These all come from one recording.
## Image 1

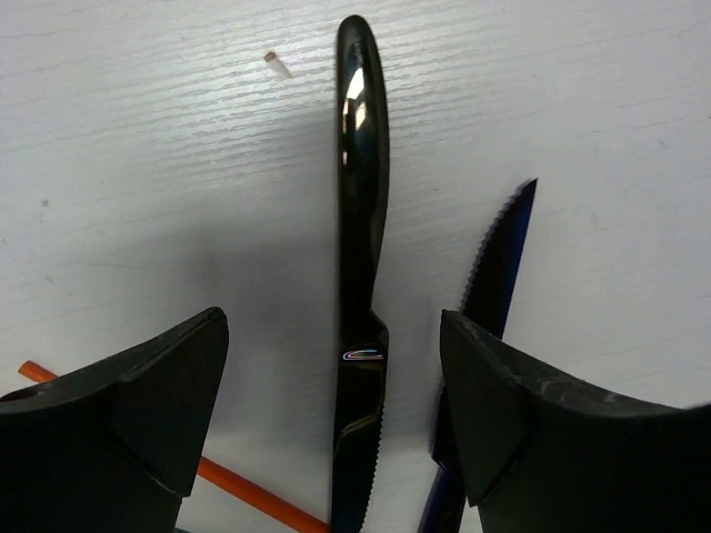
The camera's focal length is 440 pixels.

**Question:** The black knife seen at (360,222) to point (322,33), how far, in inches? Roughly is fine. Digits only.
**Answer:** 2

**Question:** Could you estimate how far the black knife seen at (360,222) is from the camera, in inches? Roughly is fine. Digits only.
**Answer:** 6

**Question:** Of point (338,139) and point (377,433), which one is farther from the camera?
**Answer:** point (377,433)

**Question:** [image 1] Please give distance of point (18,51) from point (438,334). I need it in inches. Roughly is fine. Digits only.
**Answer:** 6

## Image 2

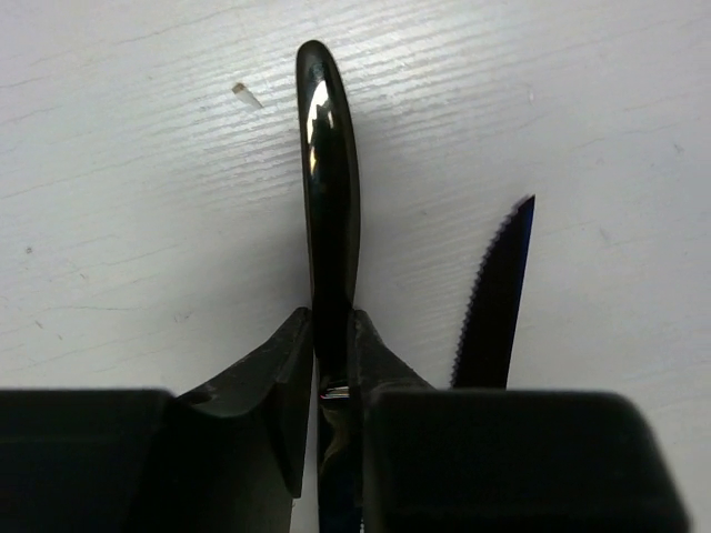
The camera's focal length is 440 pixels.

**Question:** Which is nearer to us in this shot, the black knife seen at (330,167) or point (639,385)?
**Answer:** black knife seen at (330,167)

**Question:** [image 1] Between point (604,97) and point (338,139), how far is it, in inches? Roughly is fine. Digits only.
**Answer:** 4

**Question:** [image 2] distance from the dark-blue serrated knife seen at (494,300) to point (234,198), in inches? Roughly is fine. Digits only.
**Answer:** 4

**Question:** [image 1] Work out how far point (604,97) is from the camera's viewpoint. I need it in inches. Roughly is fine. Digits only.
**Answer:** 6

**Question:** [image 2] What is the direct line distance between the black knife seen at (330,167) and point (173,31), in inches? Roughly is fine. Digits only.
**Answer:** 2

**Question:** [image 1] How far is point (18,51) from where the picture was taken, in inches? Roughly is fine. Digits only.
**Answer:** 5

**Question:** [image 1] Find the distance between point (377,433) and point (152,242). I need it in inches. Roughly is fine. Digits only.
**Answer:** 4

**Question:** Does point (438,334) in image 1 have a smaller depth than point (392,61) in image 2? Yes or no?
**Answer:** No.

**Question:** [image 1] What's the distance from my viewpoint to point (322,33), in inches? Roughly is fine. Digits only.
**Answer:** 5

